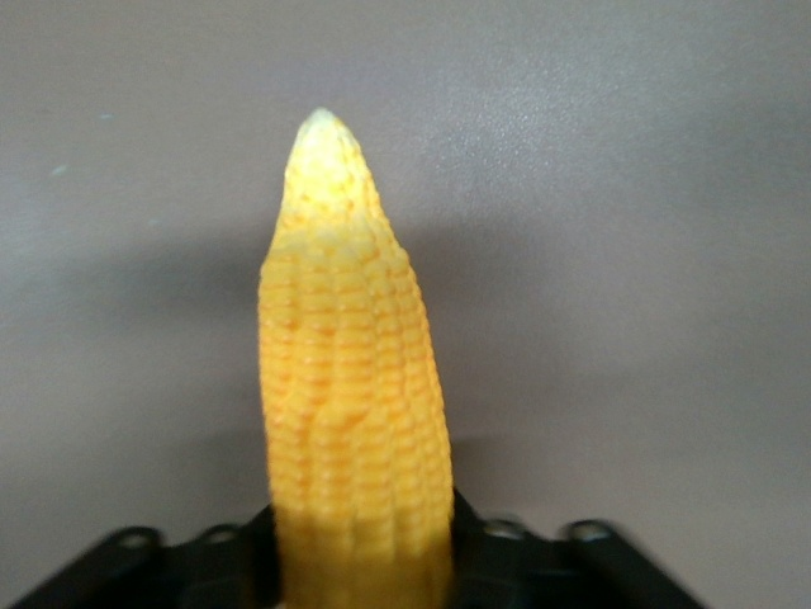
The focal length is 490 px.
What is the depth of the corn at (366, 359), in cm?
12.7
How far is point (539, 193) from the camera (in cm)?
15.2
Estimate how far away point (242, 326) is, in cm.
16.2
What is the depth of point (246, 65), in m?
0.145
